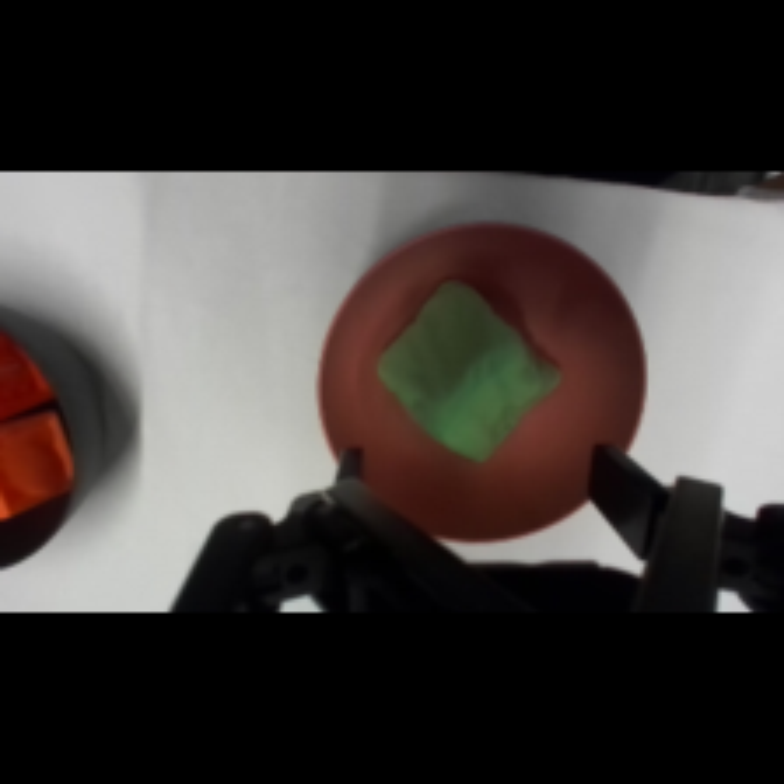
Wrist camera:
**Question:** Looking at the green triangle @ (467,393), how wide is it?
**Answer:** 91 mm

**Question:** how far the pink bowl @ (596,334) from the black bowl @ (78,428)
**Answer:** 305 mm

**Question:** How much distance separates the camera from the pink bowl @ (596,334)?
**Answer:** 243 mm

